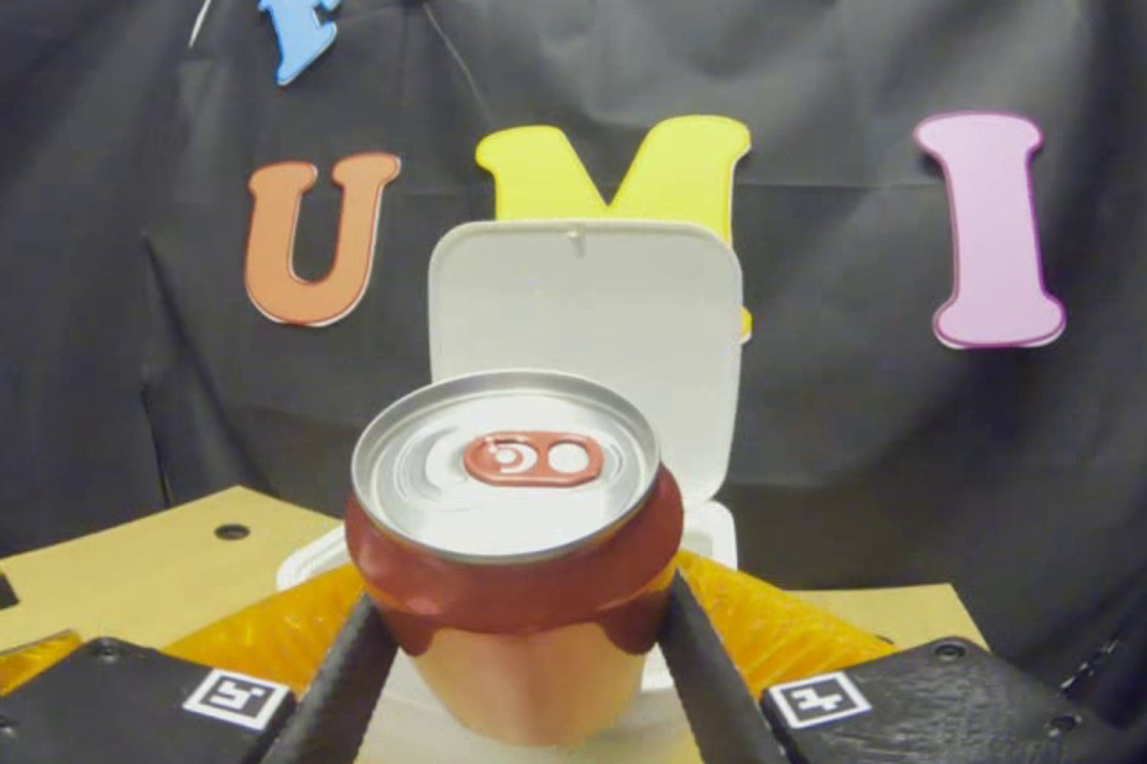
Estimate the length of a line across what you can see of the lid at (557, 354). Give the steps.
Physical span ≈ 19.9 cm
Opposite edges: (429, 346), (738, 367)
Span in pixels = √((738 − 429)² + (367 − 346)²) = 310 px
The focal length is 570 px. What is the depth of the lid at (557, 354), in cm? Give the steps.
Depth = focal length × physical span ÷ span in pixels = 570 × 19.9 ÷ 310 = 36.6 cm
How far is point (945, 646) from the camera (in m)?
0.062
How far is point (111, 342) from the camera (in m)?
0.921
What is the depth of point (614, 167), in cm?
69.2
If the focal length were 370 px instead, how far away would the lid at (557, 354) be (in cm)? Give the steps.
Depth = focal length × physical span ÷ span in pixels = 370 × 19.9 ÷ 310 = 23.8 cm
